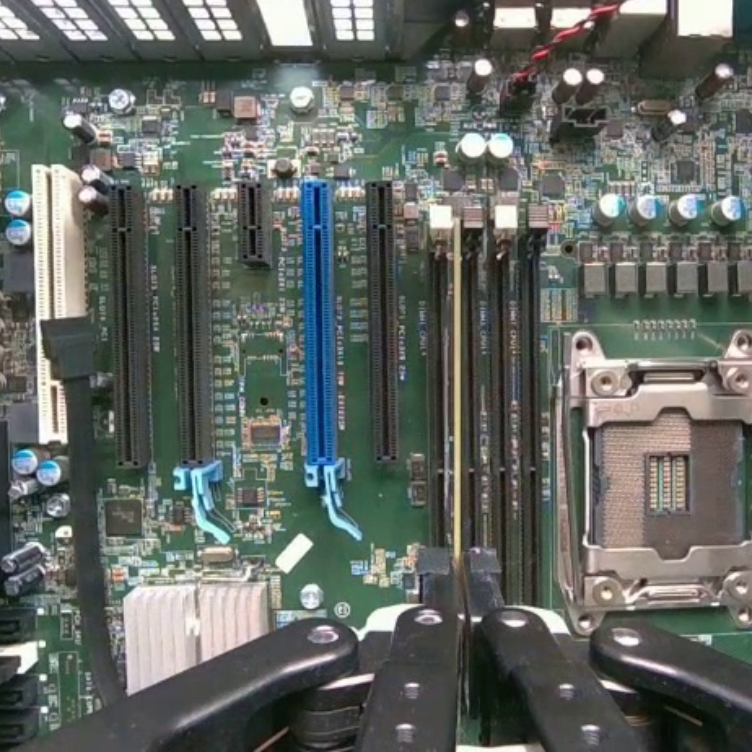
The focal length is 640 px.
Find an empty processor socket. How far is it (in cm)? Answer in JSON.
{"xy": [669, 467], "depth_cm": 21.6}
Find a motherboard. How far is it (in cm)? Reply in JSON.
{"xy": [256, 380], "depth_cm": 21.3}
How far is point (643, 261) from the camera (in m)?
0.22
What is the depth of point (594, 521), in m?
0.21
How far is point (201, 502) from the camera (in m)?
0.20
